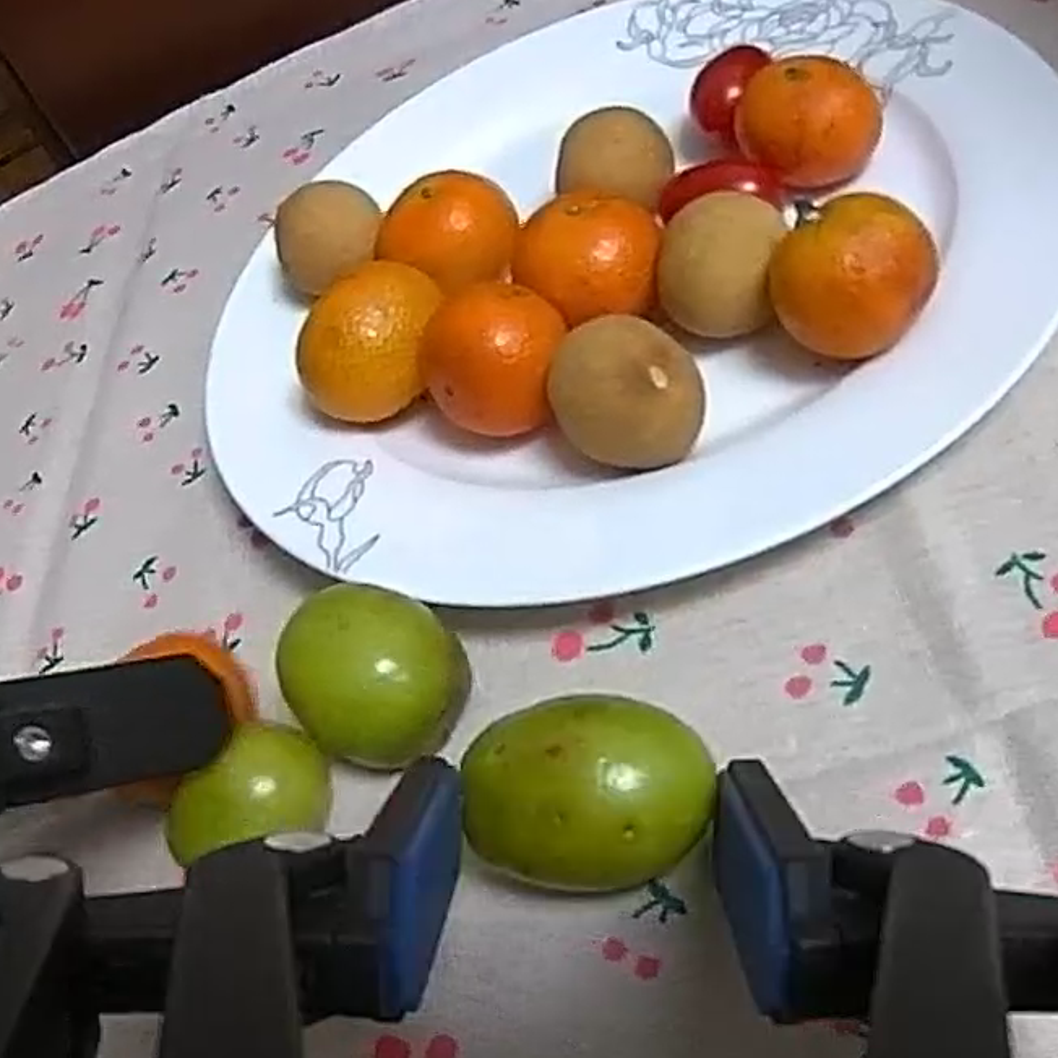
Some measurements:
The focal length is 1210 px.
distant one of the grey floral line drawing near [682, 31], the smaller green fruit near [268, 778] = grey floral line drawing
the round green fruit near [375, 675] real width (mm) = 32
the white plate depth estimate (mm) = 228
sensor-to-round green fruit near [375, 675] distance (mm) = 189
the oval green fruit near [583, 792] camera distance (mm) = 142
